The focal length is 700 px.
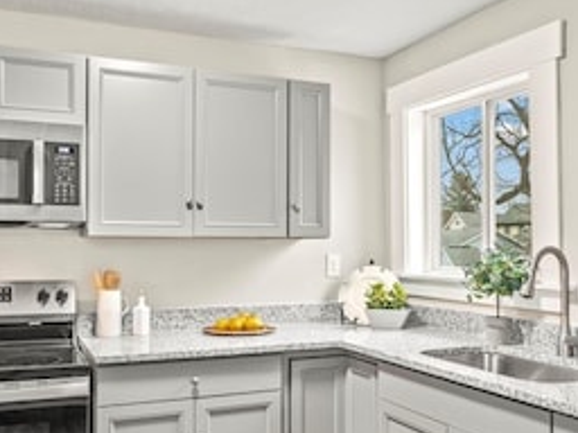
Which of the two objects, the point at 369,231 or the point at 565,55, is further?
the point at 369,231

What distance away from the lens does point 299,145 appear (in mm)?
3387

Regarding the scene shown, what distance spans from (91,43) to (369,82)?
4.91 ft

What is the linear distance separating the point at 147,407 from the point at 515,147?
193 cm

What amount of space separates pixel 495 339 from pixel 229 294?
4.46 ft

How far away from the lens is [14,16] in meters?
3.22

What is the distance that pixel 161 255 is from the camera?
3388 mm

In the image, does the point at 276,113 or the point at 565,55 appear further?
the point at 276,113

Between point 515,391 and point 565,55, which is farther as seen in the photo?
point 565,55

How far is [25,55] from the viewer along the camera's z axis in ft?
9.57

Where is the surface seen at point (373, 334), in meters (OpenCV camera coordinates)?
(0.39, 0.55, 3.19)

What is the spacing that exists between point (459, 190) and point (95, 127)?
1.77 m

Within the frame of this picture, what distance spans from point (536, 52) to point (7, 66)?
213cm

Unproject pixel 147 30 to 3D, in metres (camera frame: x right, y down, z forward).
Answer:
(-0.68, -0.90, 3.47)

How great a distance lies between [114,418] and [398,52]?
240cm

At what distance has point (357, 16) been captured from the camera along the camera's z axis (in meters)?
3.27

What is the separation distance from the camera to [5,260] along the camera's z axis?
3086 millimetres

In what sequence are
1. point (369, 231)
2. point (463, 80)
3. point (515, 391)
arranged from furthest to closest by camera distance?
point (369, 231), point (463, 80), point (515, 391)

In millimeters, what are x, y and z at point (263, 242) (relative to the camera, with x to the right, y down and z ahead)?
(-131, 140, 3625)

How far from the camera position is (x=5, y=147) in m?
2.82

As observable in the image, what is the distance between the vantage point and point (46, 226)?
3.05m

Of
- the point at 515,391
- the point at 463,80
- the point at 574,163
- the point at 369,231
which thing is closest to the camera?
the point at 515,391

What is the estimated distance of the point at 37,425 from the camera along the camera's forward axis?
7.96 feet
